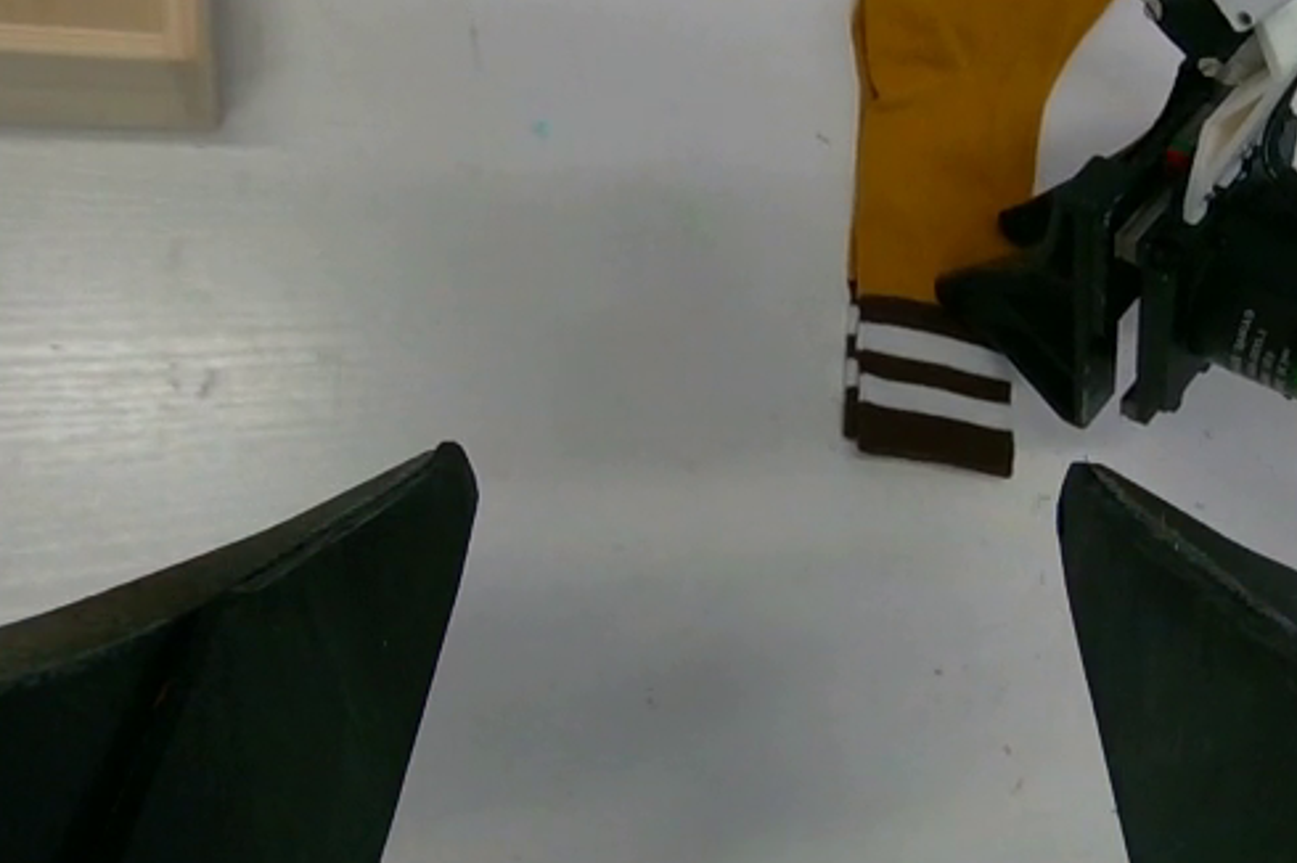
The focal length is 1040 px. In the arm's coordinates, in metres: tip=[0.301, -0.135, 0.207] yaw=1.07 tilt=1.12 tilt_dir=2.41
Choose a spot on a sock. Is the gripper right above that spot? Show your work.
Sock: pixel (980, 59)
Going straight down, the gripper lands at: (511, 515)
Offset right in the image ≈ 0.169 m
Offset up in the image ≈ 0.186 m
Image right, in the arm's axes = (cos(yaw), sin(yaw)) = (cos(1.07), sin(1.07)) = (0.480, 0.877)
Image up, in the arm's axes = (-sin(yaw), cos(yaw)) = (-0.877, 0.480)
Move = offset right · image right + offset up · image up = 0.169 · (0.480, 0.877) + 0.186 · (-0.877, 0.480) = (-0.082, 0.237) m
New position = tip + move = (0.301, -0.135) + (-0.082, 0.237) = (0.219, 0.102) m
Distance to move = √((-0.082)² + 0.237²) = 0.251 m
Lined up (within 0.02 m)? 0.251 ≥ 0.02, so no
